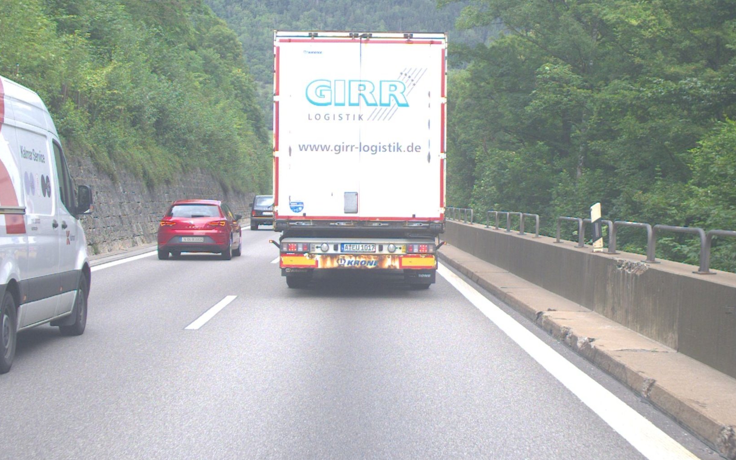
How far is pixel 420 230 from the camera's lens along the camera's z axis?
72.8 feet

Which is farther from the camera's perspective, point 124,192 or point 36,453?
point 124,192

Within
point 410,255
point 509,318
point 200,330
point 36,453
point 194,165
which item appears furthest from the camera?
point 194,165

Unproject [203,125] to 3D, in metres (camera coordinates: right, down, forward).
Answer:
(-6.85, -4.33, 64.73)

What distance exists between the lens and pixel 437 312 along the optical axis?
20511 millimetres

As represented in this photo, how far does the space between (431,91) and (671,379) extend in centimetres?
1068

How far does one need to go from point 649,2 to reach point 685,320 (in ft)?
116

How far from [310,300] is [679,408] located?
12.0 meters

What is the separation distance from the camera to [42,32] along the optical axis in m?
37.3

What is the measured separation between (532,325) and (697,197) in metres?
23.2

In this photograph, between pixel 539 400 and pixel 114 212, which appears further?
pixel 114 212

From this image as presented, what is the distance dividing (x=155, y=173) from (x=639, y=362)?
37.6 metres

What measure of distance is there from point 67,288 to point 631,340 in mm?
5497

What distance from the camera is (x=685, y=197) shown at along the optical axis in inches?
1606

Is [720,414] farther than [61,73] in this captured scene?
No

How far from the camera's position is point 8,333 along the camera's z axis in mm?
12634

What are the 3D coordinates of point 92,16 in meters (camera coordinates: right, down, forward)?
(-8.39, -6.46, 47.16)

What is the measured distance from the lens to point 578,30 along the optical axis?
6171 cm

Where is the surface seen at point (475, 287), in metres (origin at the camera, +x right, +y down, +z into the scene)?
(1.79, 0.96, 25.93)

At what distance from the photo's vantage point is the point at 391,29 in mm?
22043

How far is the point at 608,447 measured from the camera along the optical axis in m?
9.56

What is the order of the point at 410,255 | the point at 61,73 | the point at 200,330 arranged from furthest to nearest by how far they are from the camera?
1. the point at 61,73
2. the point at 410,255
3. the point at 200,330

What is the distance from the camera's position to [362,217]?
72.4 feet
